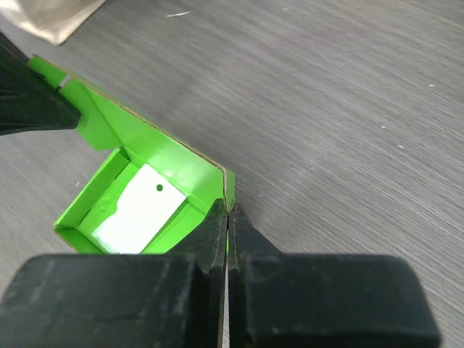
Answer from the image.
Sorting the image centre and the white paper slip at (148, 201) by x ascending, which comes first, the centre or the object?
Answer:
The object
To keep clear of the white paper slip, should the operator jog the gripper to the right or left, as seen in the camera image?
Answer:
Right
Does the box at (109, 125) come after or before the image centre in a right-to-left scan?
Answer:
After
